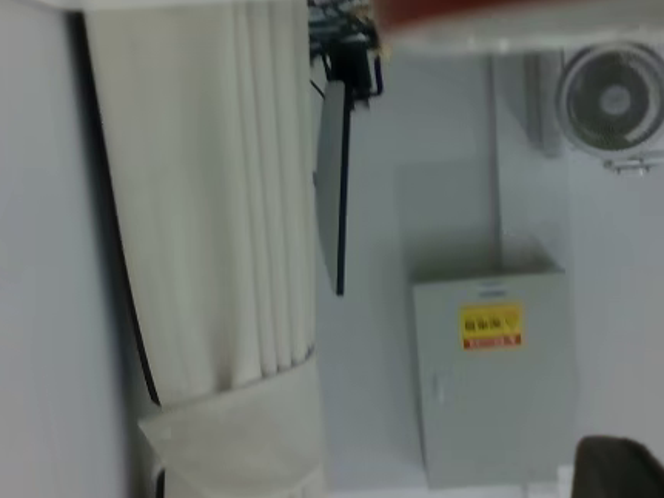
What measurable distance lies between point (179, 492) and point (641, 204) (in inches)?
95.26

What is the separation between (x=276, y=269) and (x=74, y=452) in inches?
8.98

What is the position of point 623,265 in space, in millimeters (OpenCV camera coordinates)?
(902, 53, 2941)

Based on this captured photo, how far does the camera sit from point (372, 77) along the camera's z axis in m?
2.13

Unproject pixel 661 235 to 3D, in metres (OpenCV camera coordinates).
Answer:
(1.017, -0.043, 2.935)

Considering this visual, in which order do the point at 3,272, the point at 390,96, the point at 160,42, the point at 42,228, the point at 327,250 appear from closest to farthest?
the point at 3,272 < the point at 42,228 < the point at 160,42 < the point at 327,250 < the point at 390,96

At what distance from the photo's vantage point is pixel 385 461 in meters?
3.03

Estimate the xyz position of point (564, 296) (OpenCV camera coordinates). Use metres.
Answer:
(0.719, 0.148, 2.925)

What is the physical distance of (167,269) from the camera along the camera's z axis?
29.68 inches

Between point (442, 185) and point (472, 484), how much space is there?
37.96 inches

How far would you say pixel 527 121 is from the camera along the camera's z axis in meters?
2.87

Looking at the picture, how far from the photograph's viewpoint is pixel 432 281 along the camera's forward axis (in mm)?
2937

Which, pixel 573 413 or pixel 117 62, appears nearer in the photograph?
pixel 117 62

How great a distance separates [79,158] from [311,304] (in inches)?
9.42

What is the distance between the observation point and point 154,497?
80.4 centimetres

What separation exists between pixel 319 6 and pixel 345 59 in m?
0.69

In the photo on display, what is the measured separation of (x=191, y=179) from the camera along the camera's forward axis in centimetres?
74.4

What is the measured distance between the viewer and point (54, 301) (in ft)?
2.06

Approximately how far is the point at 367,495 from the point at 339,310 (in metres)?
0.62

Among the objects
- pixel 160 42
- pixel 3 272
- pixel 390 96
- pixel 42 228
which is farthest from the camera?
pixel 390 96

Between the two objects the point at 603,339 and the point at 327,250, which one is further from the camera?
the point at 603,339

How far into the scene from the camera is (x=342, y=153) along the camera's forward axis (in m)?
1.57

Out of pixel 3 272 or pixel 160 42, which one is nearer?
pixel 3 272
